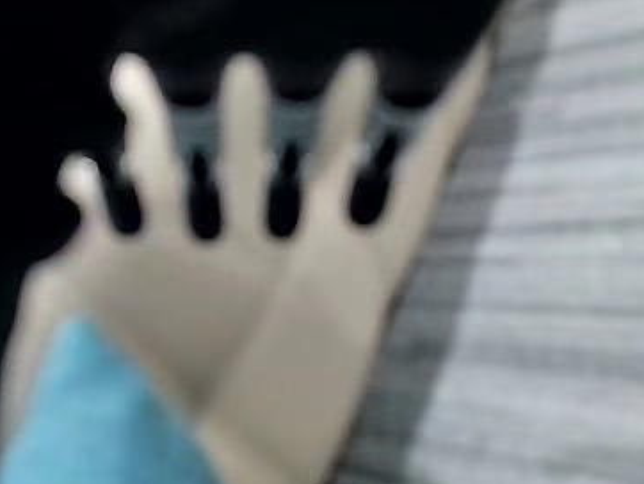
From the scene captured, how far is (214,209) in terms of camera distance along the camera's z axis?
14.3cm

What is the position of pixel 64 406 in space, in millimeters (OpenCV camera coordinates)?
(-51, 32, 104)

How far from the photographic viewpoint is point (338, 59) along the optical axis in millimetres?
79

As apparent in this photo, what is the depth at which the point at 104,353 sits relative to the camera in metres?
0.114

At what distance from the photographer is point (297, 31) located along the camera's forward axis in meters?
0.071

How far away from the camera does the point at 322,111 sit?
119 mm

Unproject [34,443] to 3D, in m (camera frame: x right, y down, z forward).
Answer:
(-0.056, 0.039, 0.100)

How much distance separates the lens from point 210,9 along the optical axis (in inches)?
2.54

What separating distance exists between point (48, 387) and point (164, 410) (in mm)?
24

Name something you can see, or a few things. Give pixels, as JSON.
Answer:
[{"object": "grey floor", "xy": [637, 226]}, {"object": "beige sofa", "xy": [281, 331]}]

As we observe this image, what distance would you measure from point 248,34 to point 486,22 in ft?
0.099

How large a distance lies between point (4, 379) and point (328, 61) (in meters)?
0.071

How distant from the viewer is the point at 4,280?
0.066m

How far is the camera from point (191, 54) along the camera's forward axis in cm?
7.3
